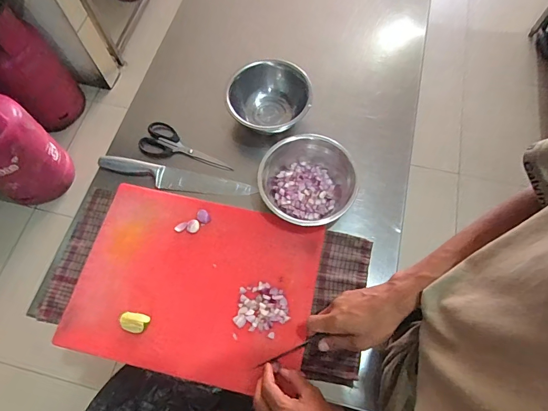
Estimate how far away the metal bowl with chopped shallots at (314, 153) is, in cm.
66.5
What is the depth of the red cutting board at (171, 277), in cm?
60.6
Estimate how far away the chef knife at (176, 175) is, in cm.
69.0
